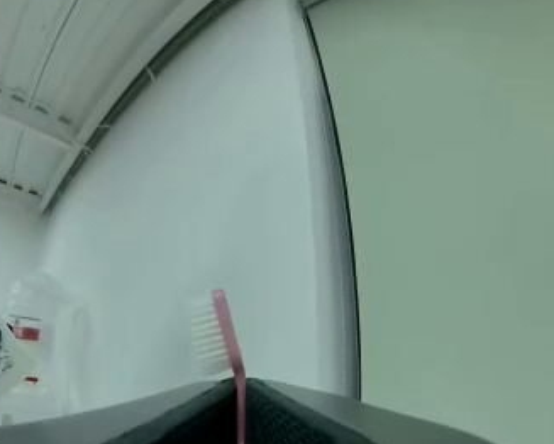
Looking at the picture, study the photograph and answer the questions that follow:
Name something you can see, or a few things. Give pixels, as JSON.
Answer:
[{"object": "pink toothbrush", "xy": [227, 329]}]

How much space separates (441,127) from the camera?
1.621ft

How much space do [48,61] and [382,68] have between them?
2018mm

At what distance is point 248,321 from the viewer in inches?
17.16

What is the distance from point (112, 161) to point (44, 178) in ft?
6.509

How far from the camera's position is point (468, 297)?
349mm

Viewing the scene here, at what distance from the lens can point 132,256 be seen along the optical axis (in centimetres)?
76.9

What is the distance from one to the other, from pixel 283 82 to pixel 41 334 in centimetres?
133.4

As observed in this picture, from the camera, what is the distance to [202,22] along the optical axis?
1.246m

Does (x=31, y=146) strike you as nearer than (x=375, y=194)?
No

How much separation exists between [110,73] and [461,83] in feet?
6.301

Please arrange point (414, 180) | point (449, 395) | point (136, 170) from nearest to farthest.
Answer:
point (449, 395)
point (414, 180)
point (136, 170)

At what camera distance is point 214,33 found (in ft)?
3.658

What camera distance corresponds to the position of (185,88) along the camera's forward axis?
40.32 inches

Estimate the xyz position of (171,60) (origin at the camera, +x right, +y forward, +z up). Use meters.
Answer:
(-0.594, 1.351, 0.985)

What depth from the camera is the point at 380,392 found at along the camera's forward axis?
1.116 ft

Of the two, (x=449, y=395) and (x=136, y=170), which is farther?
(x=136, y=170)

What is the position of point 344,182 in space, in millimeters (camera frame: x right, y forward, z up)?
(140, 530, 83)
